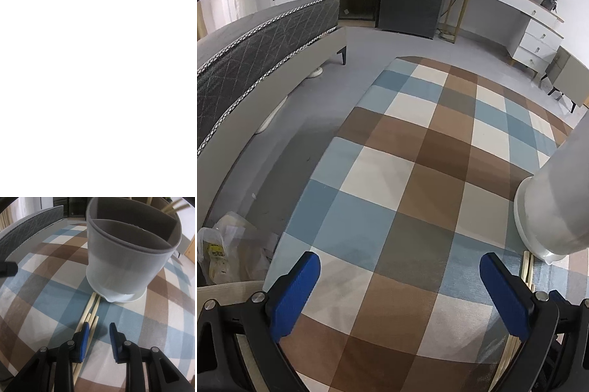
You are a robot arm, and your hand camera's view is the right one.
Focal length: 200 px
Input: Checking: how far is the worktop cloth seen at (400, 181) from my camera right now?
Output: Approximately 215 mm.
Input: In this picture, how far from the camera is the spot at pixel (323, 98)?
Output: Approximately 778 mm.
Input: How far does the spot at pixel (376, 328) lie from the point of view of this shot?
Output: Approximately 147 mm.
